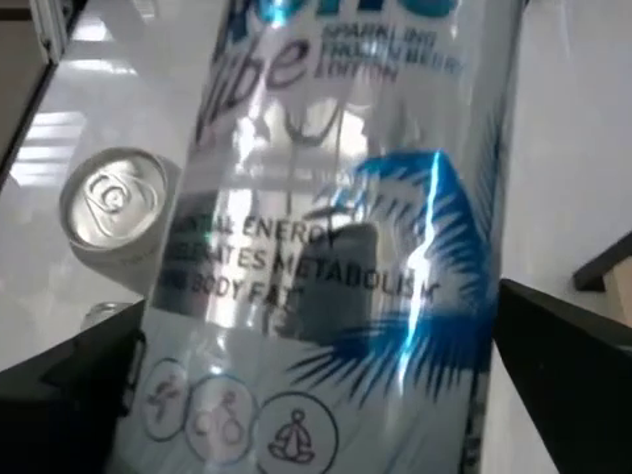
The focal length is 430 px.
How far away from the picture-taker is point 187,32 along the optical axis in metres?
0.410

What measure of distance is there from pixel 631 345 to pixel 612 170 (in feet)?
0.938

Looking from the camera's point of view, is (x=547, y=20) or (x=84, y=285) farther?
(x=547, y=20)

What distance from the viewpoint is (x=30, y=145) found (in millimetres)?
376

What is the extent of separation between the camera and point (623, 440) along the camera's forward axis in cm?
7.2

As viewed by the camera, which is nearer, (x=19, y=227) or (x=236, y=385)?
(x=236, y=385)

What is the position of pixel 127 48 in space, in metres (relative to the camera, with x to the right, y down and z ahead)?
(-0.184, -0.184, 0.411)

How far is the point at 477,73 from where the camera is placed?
0.075 m

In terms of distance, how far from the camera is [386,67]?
0.234 ft

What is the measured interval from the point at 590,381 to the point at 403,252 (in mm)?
44

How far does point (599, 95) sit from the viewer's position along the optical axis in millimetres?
333

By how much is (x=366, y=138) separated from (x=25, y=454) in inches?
2.46

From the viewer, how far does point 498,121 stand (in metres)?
0.078

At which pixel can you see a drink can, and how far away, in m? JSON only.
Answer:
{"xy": [474, 344], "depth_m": 0.070}

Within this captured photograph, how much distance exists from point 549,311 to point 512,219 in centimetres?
23.0

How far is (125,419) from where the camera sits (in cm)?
6.7

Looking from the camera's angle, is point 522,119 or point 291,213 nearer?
point 291,213

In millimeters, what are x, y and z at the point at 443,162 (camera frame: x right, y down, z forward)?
(21, -12, 71)
